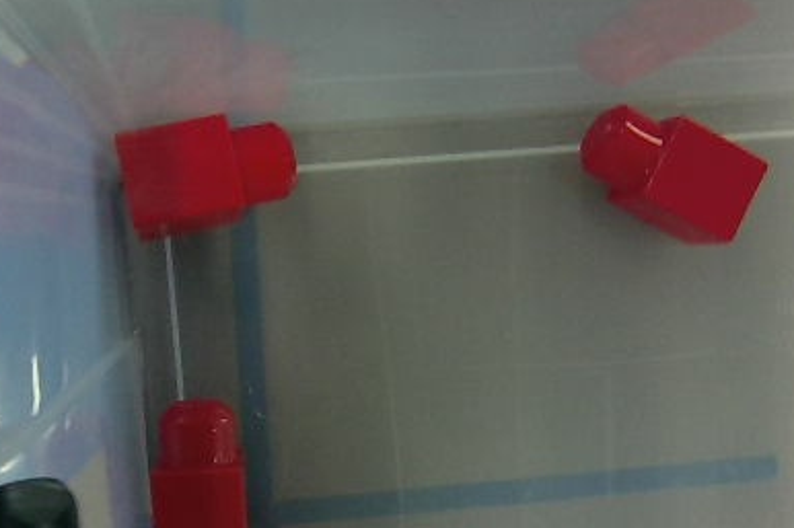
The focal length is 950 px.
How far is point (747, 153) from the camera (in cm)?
32.2
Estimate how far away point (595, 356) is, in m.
0.36
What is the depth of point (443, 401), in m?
0.36
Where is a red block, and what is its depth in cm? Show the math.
Position in the image: (675, 173)
Endpoints: (591, 128), (745, 211)
Apparent size = √((745 − 591)² + (211 − 128)²) = 175 px
Physical size ≈ 5.9 cm
Distance = focal length × physical size / apparent size = 950 × 5.9 / 175 = 32.0 cm
